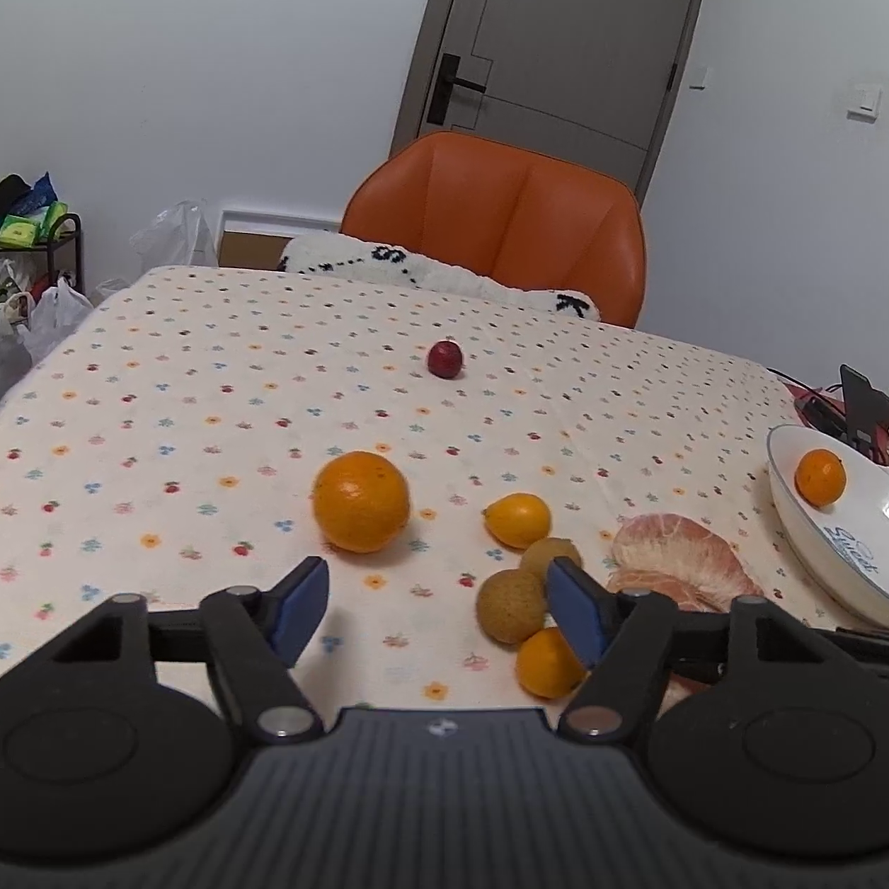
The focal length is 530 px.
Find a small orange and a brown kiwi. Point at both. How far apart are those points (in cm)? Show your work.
Small orange: pixel (361, 497), depth ≈ 18.6 cm
Brown kiwi: pixel (510, 599), depth ≈ 17.3 cm
Gap in the image plane ≈ 6.2 cm
Depth gap = 18.6 − 17.3 = 1.3 cm
Total distance = √(gap in the image plane² + depth gap²) = √(6.2² + 1.3²) = 6.3 cm
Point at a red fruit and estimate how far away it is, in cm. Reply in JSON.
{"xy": [444, 359], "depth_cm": 33.5}
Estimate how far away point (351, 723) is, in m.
0.06
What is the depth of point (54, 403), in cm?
22.5
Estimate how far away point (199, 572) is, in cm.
17.4
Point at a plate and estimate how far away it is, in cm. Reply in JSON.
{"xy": [856, 545], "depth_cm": 28.2}
